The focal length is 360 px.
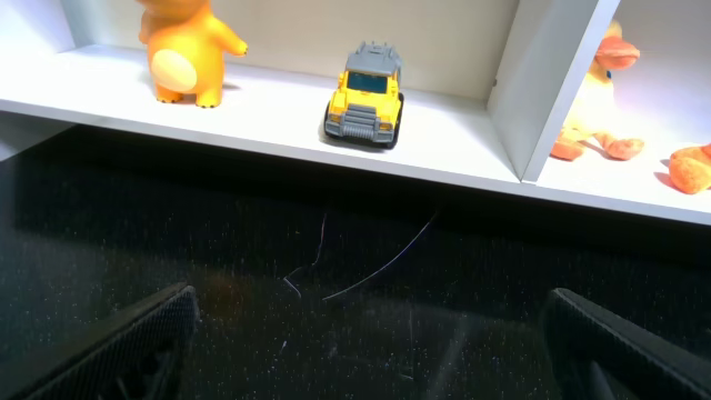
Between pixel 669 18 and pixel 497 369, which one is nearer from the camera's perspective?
pixel 497 369

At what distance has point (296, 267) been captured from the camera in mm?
314

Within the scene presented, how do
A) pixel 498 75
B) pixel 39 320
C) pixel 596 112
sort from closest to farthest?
pixel 39 320
pixel 596 112
pixel 498 75

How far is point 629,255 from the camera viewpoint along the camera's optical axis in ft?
1.207

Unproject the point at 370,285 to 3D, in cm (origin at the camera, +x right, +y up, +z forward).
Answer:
(1.9, -7.1, 30.5)

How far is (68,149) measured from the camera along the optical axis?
43.1 centimetres

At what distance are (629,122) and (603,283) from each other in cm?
19.1

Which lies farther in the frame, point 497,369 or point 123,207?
point 123,207

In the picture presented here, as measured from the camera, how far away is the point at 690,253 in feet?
1.239

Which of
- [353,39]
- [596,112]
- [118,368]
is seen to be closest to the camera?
[118,368]

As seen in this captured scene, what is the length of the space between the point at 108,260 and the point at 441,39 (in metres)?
0.403

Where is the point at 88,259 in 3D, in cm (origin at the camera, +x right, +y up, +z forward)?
(-21.7, -4.9, 29.8)

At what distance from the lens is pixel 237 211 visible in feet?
1.206

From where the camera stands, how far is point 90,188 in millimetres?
376

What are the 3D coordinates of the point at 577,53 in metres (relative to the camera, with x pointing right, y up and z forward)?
(0.152, 0.097, 0.237)

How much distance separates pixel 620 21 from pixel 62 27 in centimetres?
62.5

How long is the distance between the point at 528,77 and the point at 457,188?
0.531 feet

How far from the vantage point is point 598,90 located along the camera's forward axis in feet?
1.052

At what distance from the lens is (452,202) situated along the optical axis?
415mm

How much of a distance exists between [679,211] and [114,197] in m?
0.507

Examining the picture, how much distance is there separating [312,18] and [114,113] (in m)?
0.238

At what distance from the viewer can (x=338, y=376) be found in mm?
238

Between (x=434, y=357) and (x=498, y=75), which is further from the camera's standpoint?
(x=498, y=75)
